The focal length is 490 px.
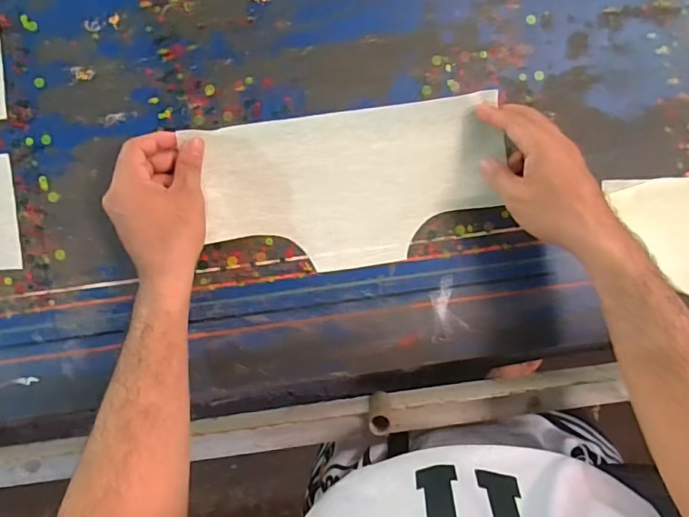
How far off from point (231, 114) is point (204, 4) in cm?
11.6

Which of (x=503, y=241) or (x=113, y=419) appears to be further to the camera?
(x=503, y=241)

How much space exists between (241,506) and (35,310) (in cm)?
108.1

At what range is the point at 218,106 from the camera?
1.637 feet

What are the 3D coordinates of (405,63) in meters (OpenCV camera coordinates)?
(0.061, -0.196, 0.495)

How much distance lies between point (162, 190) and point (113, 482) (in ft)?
0.768

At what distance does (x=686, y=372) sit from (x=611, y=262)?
9.1cm

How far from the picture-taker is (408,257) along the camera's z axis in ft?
1.599

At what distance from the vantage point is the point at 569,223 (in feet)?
1.279

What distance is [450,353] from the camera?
0.499 metres

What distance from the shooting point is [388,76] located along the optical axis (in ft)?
1.629

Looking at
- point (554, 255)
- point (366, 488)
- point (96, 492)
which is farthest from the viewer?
point (554, 255)

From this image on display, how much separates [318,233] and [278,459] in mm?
1116

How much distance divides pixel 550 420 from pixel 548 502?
11.10 inches

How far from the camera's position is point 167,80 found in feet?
1.632

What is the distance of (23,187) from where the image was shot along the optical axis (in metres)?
0.493

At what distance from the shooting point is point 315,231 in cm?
49.2

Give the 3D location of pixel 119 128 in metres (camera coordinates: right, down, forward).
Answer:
(-0.223, -0.129, 0.496)

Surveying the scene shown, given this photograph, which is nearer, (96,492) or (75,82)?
(96,492)

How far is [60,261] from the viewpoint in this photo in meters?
0.493

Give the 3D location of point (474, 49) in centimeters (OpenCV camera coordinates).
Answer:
(13.0, -20.9, 49.3)

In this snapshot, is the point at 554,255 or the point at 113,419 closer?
the point at 113,419

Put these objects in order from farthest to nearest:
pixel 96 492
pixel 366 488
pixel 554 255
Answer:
pixel 554 255, pixel 366 488, pixel 96 492
